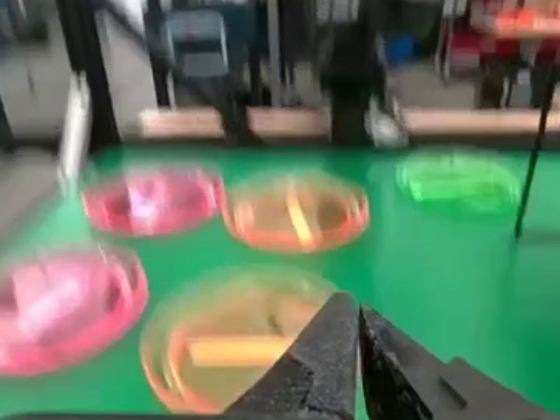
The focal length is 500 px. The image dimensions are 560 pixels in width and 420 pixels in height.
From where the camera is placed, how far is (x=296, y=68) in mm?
3209

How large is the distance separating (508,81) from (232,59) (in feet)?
4.81

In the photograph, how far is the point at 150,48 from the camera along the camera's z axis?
66.3 centimetres

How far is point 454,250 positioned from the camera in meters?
0.47

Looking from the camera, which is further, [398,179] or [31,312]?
[398,179]

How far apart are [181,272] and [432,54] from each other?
4.29m

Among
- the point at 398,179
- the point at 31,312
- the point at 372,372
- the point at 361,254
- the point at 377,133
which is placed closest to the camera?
the point at 372,372

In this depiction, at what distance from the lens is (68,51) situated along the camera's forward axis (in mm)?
674

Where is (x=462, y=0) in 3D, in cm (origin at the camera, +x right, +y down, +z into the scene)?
(19.1, -21.9, 52.1)

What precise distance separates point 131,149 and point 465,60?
372.3 cm

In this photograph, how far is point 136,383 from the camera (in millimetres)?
338

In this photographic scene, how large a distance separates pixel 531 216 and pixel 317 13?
0.999ft

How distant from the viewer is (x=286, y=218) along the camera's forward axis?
0.53 meters

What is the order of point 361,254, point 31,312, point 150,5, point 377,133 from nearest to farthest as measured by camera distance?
point 31,312, point 361,254, point 377,133, point 150,5

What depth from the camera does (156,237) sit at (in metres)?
0.52

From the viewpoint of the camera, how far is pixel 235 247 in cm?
48.9

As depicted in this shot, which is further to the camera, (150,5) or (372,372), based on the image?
(150,5)

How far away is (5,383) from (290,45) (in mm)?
2853

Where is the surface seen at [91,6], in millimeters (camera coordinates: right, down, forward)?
(-237, -256, 647)

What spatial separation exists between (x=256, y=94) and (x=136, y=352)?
2.64 m

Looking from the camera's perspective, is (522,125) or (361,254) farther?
(522,125)

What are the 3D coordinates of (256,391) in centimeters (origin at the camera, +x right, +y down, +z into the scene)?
(-0.3, 2.3, 6.4)

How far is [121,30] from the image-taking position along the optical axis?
0.66 meters
